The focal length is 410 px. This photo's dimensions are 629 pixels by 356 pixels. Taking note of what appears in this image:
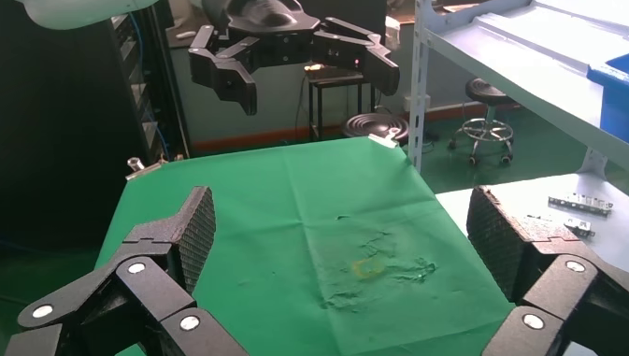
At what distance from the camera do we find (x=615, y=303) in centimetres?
9.3

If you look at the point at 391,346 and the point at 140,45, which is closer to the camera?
the point at 391,346

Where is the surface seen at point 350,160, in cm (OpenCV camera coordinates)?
(7.9, -3.9, 90.7)

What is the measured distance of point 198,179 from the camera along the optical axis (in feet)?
2.860

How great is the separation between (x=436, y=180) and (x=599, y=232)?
5.372 ft

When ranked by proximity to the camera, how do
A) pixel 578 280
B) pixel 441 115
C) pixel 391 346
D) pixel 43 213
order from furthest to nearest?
pixel 441 115 > pixel 43 213 > pixel 391 346 > pixel 578 280

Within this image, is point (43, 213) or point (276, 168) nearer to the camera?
point (276, 168)

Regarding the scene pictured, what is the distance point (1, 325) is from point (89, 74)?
3.669 ft

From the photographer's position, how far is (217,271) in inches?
25.18

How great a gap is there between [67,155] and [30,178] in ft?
0.695

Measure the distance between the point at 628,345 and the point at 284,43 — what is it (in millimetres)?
328

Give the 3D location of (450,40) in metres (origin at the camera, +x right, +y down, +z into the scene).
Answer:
(0.235, -0.237, 0.696)

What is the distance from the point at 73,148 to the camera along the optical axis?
180.5 centimetres

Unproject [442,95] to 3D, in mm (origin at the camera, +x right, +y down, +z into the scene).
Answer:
(950, -610, 3006)

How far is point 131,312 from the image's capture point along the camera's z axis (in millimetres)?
98

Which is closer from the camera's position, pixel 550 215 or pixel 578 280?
pixel 578 280

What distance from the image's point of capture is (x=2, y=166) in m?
1.786

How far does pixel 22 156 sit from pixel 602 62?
2083 mm

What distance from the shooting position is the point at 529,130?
2.907 meters

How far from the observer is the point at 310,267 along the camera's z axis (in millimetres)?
633

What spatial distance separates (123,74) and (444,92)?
2187 mm

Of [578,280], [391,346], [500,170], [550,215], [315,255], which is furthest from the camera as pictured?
[500,170]

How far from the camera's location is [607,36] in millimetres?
597
